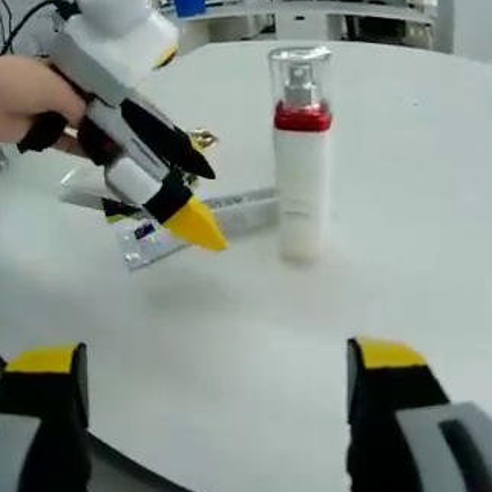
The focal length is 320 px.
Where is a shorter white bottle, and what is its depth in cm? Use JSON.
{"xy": [299, 69], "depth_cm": 17.9}
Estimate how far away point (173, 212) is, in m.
0.19
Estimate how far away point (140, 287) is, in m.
0.27
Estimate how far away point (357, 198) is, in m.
0.31
